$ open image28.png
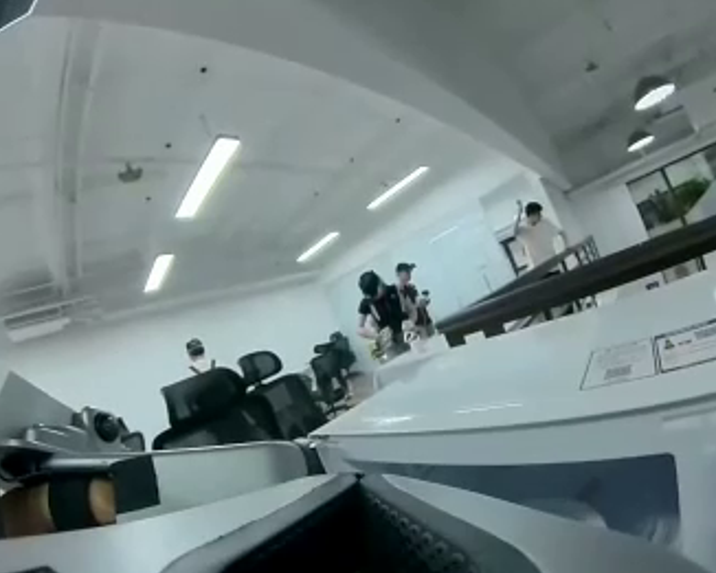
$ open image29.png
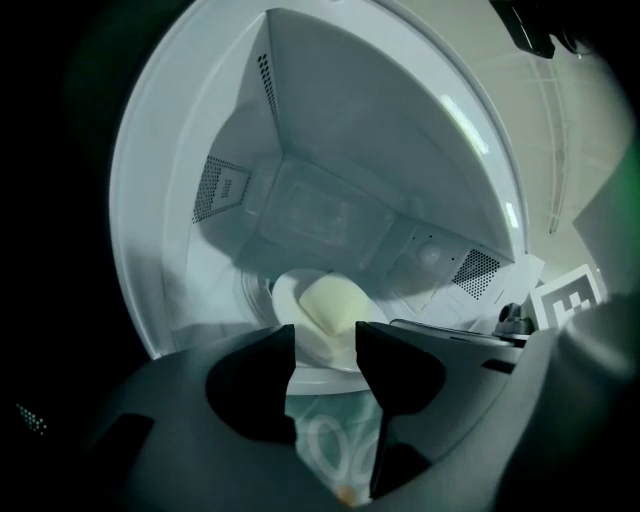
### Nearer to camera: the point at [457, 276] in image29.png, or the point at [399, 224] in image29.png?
point at [457, 276] in image29.png

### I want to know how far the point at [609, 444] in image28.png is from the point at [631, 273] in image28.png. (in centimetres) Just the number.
64.0

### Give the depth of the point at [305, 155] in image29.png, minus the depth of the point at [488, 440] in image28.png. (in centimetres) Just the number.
4.6

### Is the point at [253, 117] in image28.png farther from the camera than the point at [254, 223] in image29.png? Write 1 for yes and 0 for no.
1

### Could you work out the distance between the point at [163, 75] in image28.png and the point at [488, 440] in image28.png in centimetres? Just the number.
313.7

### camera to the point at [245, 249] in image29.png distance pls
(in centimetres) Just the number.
21.0

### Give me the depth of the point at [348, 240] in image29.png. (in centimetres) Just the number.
35.0

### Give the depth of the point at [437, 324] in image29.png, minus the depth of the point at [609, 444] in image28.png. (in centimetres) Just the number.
4.8

